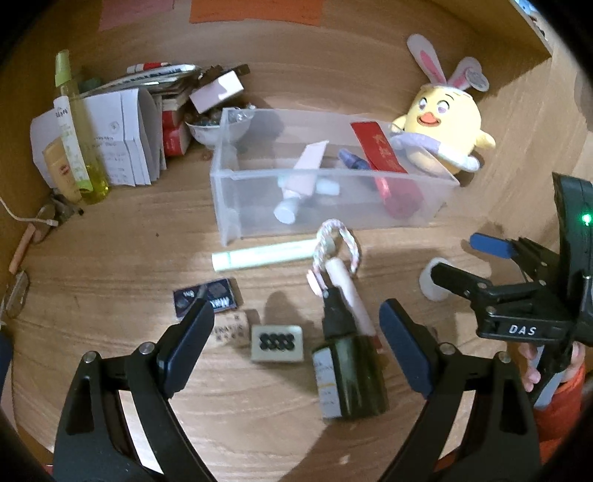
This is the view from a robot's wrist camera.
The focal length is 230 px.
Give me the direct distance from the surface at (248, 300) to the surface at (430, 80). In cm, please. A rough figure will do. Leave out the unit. 50
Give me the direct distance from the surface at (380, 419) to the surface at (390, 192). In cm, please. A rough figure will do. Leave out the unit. 20
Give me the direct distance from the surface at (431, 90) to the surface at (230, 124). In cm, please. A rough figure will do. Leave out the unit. 34
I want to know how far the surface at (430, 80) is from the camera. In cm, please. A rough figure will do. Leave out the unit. 31
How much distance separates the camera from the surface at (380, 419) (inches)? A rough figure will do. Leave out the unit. 5
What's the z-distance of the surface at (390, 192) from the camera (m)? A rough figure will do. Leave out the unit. 0.20
